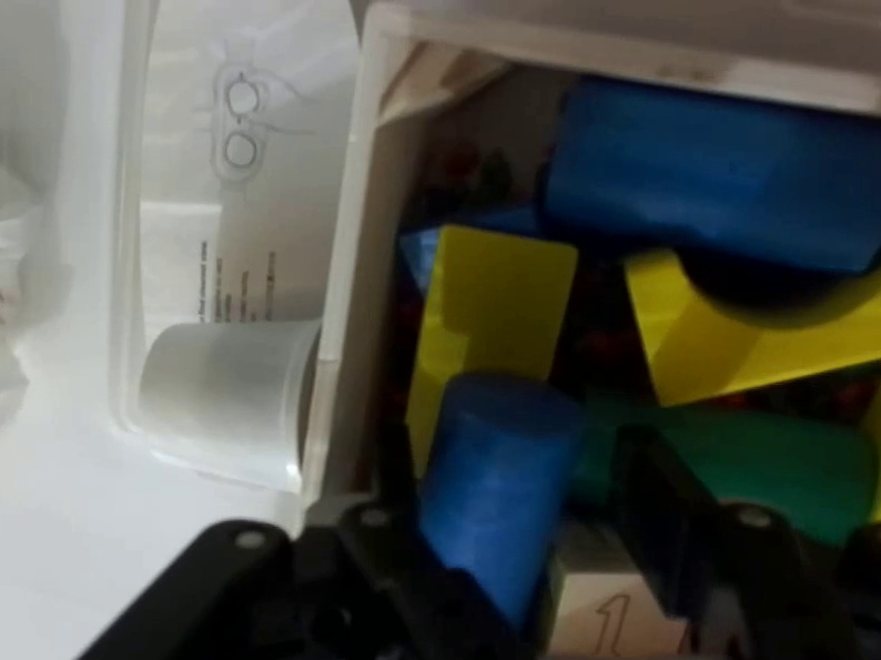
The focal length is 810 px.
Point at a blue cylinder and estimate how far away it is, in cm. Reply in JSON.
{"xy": [512, 428], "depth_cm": 15.6}
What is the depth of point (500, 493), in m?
0.159
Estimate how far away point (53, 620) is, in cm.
28.9
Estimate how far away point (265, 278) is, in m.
0.219
